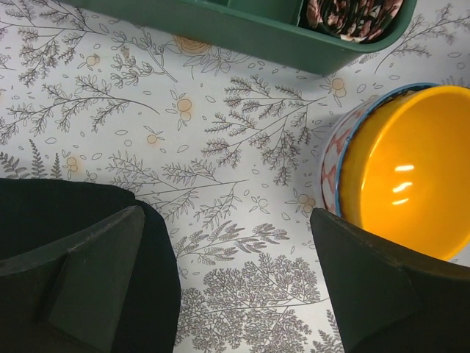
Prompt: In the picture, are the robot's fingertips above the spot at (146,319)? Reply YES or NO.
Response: YES.

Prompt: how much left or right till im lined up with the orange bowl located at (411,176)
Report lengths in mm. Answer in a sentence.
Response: Measured left/right from the fingertips, the orange bowl located at (411,176) sits 130 mm to the right.

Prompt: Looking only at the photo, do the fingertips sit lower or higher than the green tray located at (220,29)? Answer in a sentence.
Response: The fingertips are lower in the photo.

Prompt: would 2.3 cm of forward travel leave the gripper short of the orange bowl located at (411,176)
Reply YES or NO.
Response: YES

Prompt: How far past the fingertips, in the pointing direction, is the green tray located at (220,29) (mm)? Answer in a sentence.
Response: Along where the gripper points, the separation between its tips and the green tray located at (220,29) is 135 mm.

